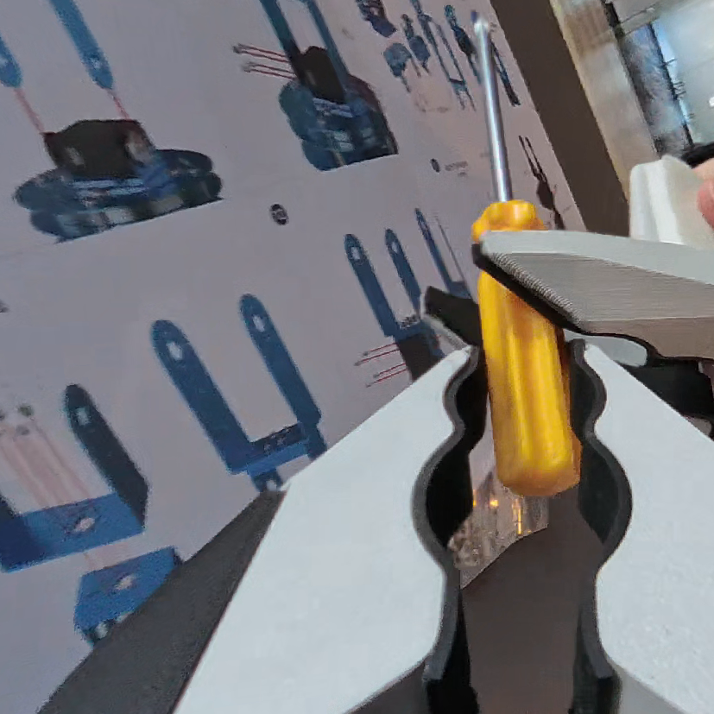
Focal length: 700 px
the thin metal shaft near (492, 108) depth value	18 cm
the yellow handle near (526, 394) z distance from camera	14 cm
distance camera to the point at (540, 133)	43 cm
d(the point at (662, 643), the yellow handle near (526, 394))	8 cm
